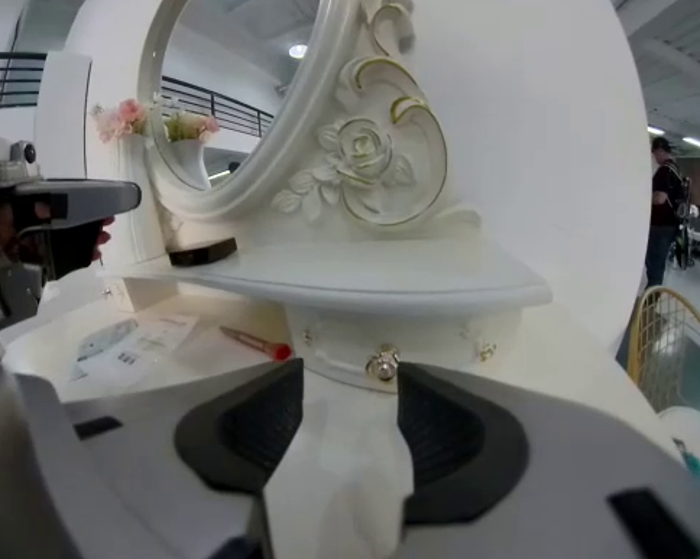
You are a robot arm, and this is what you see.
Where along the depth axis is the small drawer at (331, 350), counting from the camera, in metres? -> Roughly 0.158 m from the viewpoint.
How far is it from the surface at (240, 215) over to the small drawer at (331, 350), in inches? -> I get 9.4 in.
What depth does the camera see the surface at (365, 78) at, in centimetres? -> 17.0 cm from the camera.
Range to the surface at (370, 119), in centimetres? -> The depth is 18.8 cm.
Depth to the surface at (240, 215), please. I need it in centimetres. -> Roughly 28.7 cm.
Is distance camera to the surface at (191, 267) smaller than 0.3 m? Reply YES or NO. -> YES.
